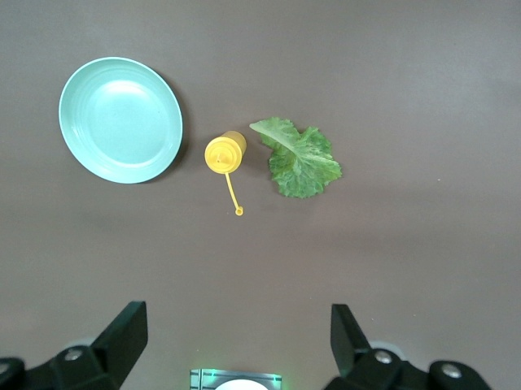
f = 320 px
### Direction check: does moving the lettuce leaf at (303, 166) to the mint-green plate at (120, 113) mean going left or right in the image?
left

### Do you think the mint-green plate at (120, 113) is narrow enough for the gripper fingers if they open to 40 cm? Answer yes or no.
Yes.

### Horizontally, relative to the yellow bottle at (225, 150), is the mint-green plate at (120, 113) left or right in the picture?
left

